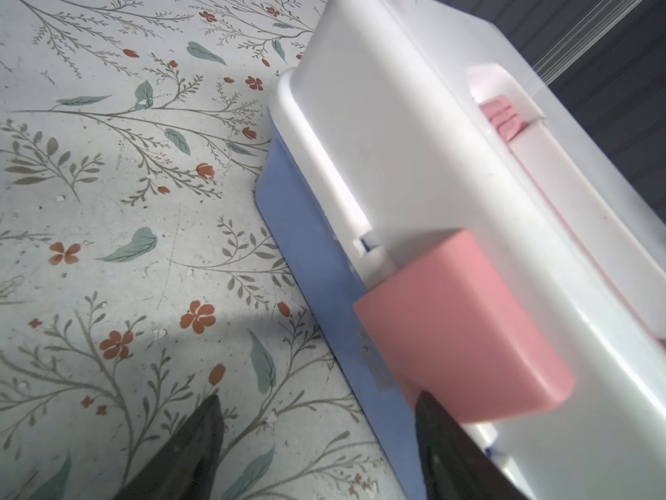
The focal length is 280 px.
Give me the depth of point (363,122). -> Roughly 4.1in
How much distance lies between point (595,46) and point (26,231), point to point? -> Roughly 35.8in
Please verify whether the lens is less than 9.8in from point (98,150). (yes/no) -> Yes
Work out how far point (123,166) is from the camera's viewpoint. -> Roughly 6.3in
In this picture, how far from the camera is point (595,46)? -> Roughly 23.6in
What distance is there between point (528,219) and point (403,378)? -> Roughly 2.4in
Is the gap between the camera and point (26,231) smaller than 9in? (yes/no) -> Yes
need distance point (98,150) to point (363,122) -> Roughly 6.2in
